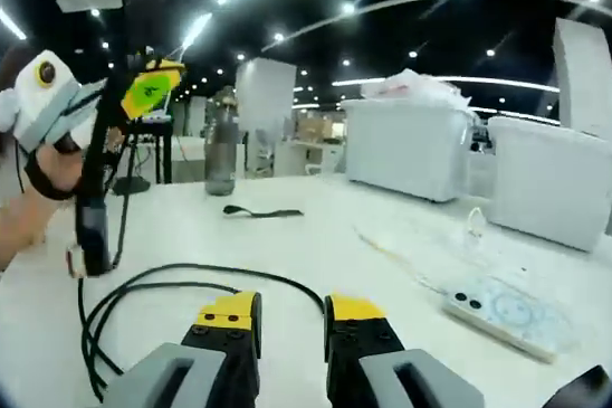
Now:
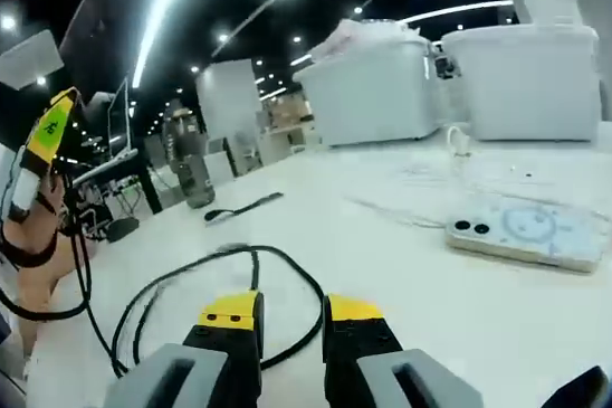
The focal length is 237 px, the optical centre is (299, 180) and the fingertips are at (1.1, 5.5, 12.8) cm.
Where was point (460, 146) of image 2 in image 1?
[476, 227]
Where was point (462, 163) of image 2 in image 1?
[473, 242]
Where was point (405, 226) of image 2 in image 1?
[411, 281]
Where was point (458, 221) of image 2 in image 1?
[458, 293]
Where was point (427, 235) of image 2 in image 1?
[427, 295]
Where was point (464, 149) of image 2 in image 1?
[478, 229]
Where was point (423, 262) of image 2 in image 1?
[422, 317]
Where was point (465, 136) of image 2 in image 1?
[483, 219]
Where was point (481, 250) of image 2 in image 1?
[470, 321]
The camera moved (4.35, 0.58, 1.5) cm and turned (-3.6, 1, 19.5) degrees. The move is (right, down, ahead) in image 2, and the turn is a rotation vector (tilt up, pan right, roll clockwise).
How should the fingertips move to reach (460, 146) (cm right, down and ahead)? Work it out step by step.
Same point in image 1: (476, 227)
Lens distortion: too large to triangulate
Estimated depth: about 25.9 cm
Right of the camera: about 21.5 cm
Down from the camera: about -4.4 cm
Offset = (right, down, depth) - fingertips = (21.5, -4.4, 25.9) - (1.1, 5.5, 12.8) = (20.4, -9.9, 13.1) cm
Is that point where the fingertips would close? no
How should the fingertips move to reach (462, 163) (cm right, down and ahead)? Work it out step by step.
Same point in image 1: (473, 242)
Lens distortion: too large to triangulate
Estimated depth: about 25.9 cm
Right of the camera: about 21.7 cm
Down from the camera: about -2.2 cm
Offset = (right, down, depth) - fingertips = (21.7, -2.2, 25.9) - (1.1, 5.5, 12.8) = (20.6, -7.7, 13.1) cm
Is that point where the fingertips would close? no
